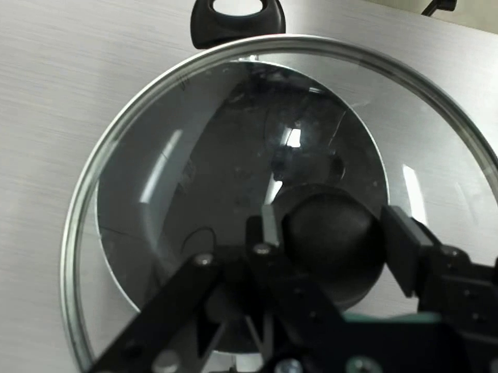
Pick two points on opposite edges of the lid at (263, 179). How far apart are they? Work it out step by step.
Actual size ≈ 22.6 cm
Edge pixels: (65, 228), (476, 127)
Size in the image = sqrt((476 - 65)^2 + (228 - 127)^2) = 423 px
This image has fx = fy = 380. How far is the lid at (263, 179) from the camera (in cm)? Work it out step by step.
Depth = focal length * actual size / size in the image = 380 * 22.6 / 423 = 20.3 cm
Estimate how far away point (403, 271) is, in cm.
14.4
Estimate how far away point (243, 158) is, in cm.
21.9
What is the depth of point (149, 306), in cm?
9.8
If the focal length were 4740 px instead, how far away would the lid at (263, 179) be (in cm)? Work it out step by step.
Depth = focal length * actual size / size in the image = 4740 * 22.6 / 423 = 253.2 cm
